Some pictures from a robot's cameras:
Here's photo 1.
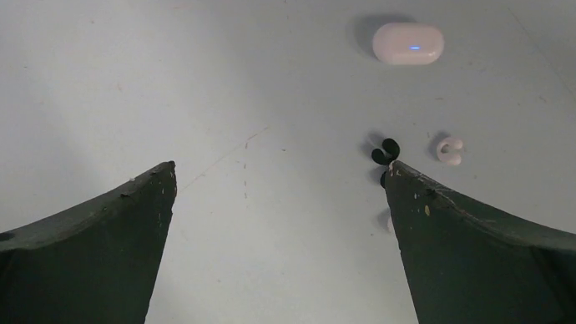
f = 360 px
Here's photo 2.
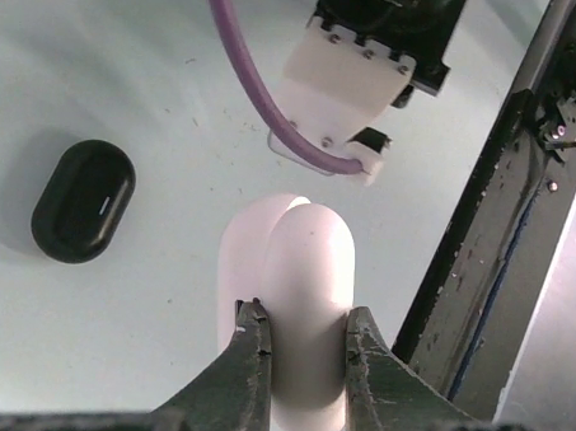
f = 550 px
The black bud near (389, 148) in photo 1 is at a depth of 33.9 cm.
